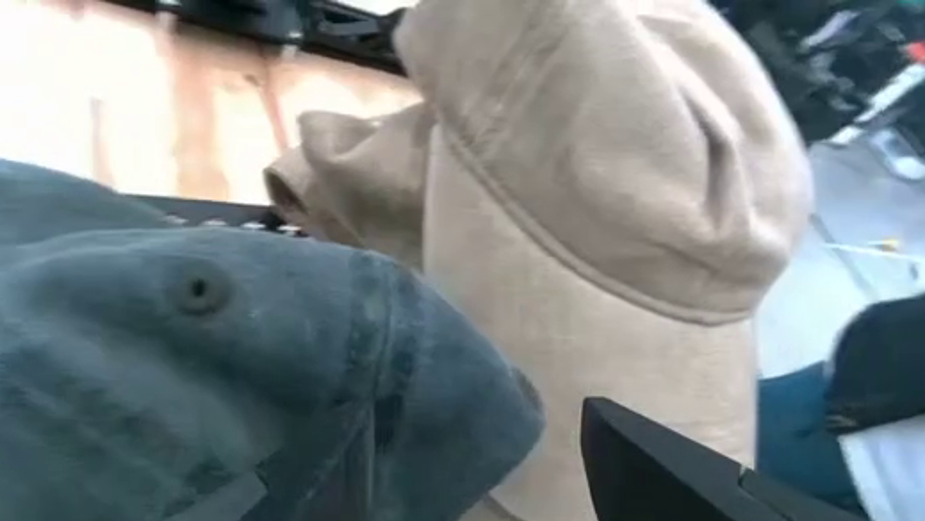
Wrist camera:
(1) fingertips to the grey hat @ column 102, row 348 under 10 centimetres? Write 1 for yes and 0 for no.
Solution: 1
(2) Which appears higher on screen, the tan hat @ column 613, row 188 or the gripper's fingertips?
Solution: The tan hat @ column 613, row 188 is higher in the picture.
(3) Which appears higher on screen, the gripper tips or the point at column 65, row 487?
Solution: The gripper tips are higher in the picture.
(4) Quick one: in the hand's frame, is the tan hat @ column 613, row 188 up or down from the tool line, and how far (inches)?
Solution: It's 1.5 inches up in the gripper's frame.
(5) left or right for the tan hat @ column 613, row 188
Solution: Right!
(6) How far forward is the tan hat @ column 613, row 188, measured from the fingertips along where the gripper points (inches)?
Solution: 2.5 inches more.
